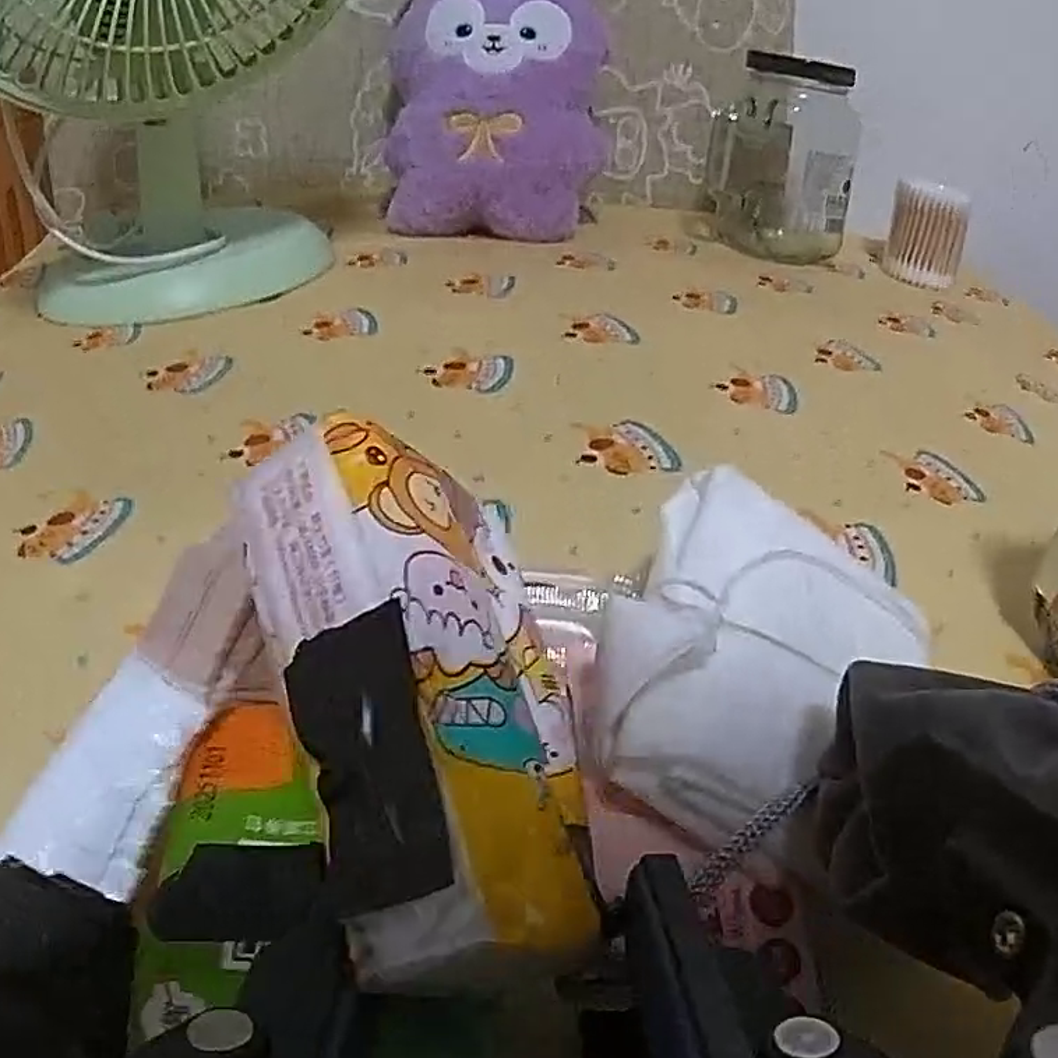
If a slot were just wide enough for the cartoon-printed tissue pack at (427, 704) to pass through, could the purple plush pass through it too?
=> No.
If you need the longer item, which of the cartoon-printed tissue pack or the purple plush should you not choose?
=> The cartoon-printed tissue pack.
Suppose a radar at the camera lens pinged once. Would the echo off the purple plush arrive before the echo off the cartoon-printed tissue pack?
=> No.
